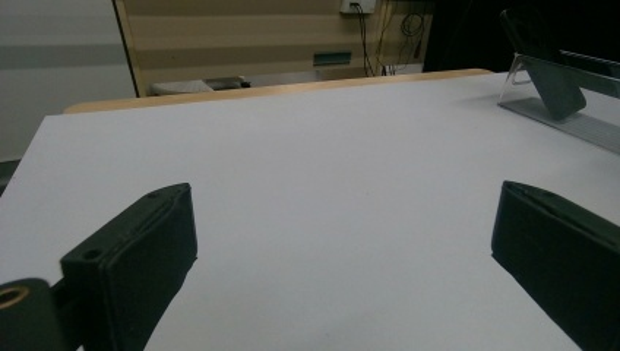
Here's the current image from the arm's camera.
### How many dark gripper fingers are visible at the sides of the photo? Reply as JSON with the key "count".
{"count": 2}

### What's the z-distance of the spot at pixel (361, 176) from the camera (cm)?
It's about 27.9 cm away.

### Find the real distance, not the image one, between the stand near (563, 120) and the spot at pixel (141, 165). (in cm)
roughly 47.6 cm

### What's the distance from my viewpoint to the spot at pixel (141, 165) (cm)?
Approximately 27.2 cm.

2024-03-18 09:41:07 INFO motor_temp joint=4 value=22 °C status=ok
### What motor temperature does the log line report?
22 °C

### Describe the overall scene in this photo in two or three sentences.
A mostly bare white tabletop fills the view, with dark gripper fingers reaching in from the left and right edges. At the upper right, a dark flat object leans in a clear stand. Behind the table are a light-coloured panel and some hanging dark cables.

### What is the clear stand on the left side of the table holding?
The clear stand is on the right side of the table, not the left, and it holds a dark flat object.

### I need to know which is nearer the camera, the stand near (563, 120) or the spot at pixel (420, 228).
Looks like the spot at pixel (420, 228).

